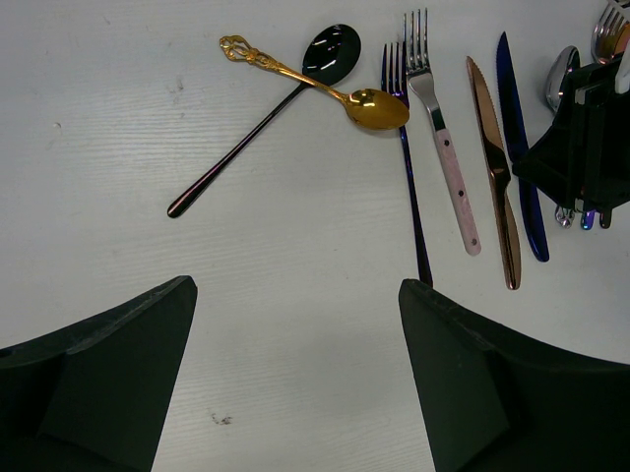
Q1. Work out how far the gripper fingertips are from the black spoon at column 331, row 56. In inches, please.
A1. 8.9 inches

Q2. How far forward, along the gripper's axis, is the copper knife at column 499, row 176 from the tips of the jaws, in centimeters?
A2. 18.8 centimeters

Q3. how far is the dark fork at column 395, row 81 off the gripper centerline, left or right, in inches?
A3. right by 3.0 inches

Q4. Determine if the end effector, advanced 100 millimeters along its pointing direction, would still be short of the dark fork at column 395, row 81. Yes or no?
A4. yes

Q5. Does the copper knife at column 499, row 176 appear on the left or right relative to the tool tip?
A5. right

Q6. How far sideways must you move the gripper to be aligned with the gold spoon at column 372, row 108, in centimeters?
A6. right by 5.4 centimeters

